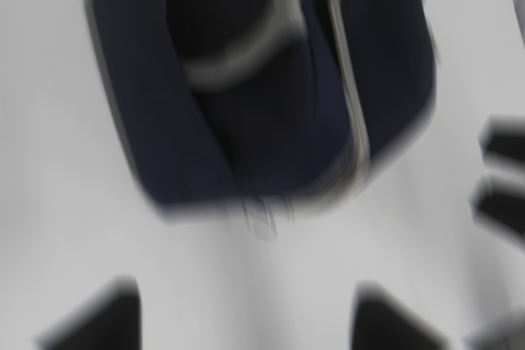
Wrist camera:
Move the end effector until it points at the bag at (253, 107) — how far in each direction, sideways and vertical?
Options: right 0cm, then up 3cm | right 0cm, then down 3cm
right 0cm, then up 3cm
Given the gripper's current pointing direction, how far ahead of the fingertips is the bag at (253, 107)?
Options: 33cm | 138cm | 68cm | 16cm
16cm
